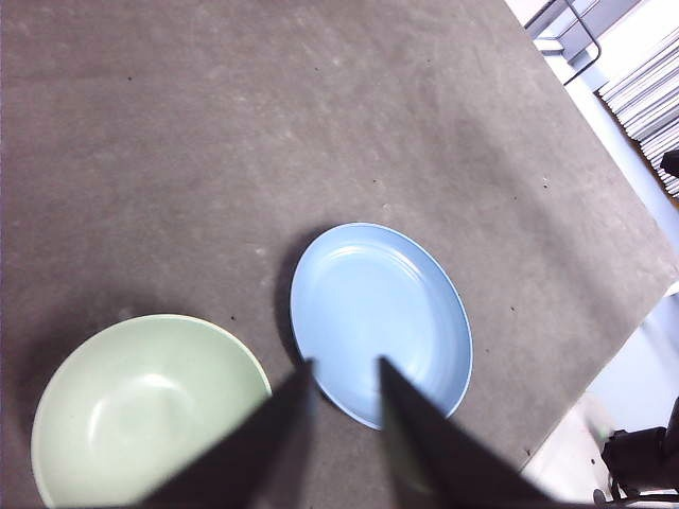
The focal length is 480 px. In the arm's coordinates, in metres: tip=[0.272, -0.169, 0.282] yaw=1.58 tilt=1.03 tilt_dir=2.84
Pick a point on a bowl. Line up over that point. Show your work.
Bowl: pixel (149, 408)
Spot straight below the gripper: (165, 502)
Offset right in the image: about -0.023 m
Offset up in the image: about 0.056 m
Image right, in the arm's axes = (cos(yaw), sin(yaw)) = (cos(1.58), sin(1.58)) = (-0.009, 1.000)
Image up, in the arm's axes = (-sin(yaw), cos(yaw)) = (-1.000, -0.009)
Move = offset right * image right + offset up * image up = -0.023 * (-0.009, 1.000) + 0.056 * (-1.000, -0.009) = (-0.056, -0.024) m
Goal = tip + move = (0.272, -0.169) + (-0.056, -0.024) = (0.216, -0.193) m
Distance to move = sqrt((-0.056)^2 + (-0.024)^2) = 0.061 m
Already lined up (within 0.02 m)? 0.061 >= 0.02, so no
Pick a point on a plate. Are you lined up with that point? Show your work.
Plate: pixel (382, 319)
Spot straight below the gripper: (165, 502)
Offset right in the image: about 0.167 m
Offset up in the image: about 0.165 m
Image right, in the arm's axes = (cos(yaw), sin(yaw)) = (cos(1.58), sin(1.58)) = (-0.009, 1.000)
Image up, in the arm's axes = (-sin(yaw), cos(yaw)) = (-1.000, -0.009)
Move = offset right * image right + offset up * image up = 0.167 * (-0.009, 1.000) + 0.165 * (-1.000, -0.009) = (-0.167, 0.166) m
Goal = tip + move = (0.272, -0.169) + (-0.167, 0.166) = (0.105, -0.003) m
Distance to move = sqrt((-0.167)^2 + 0.166^2) = 0.235 m
Lined up (within 0.02 m)? 0.235 >= 0.02, so no
